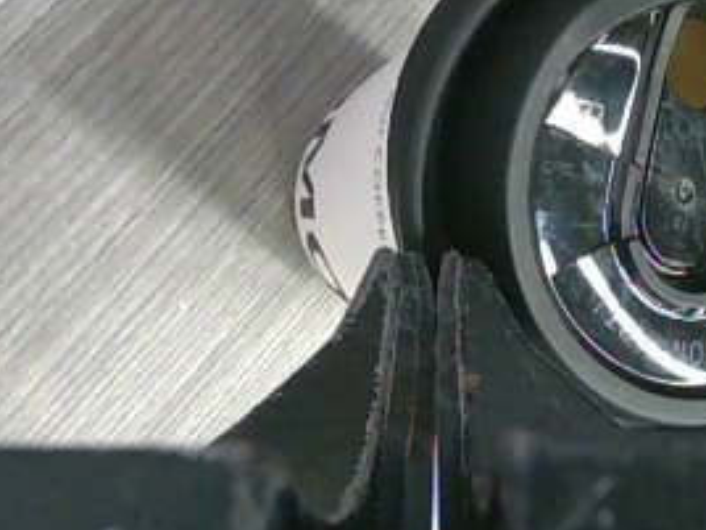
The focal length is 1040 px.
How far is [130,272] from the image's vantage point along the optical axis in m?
0.245

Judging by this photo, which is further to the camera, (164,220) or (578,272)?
(164,220)

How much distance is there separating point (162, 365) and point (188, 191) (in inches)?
1.68

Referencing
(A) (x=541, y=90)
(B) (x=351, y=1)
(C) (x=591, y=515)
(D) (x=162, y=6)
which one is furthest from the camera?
(B) (x=351, y=1)

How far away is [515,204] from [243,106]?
124 millimetres

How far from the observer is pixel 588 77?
140 mm

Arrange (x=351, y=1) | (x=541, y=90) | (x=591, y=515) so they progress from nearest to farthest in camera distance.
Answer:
(x=591, y=515) → (x=541, y=90) → (x=351, y=1)

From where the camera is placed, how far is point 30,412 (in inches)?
9.55

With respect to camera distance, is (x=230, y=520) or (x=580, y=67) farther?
(x=580, y=67)

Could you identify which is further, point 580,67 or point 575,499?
point 580,67

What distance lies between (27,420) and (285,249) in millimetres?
71

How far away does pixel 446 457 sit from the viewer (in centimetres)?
8.1

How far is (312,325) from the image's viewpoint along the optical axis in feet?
0.908

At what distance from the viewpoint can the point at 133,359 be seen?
0.252 metres

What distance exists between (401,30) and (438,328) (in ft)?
0.547

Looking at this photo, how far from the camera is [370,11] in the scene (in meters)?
0.258

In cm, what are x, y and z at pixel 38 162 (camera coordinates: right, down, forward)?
(-6.7, -2.2, 22.6)

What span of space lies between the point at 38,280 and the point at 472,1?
5.20 inches

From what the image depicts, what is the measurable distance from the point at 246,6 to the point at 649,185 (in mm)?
122

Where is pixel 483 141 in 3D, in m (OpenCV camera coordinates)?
(0.018, -0.017, 0.138)

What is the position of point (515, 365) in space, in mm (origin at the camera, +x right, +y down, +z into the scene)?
(16, 9, 100)

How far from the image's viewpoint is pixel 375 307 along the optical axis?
4.68 inches

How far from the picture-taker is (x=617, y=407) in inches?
5.74
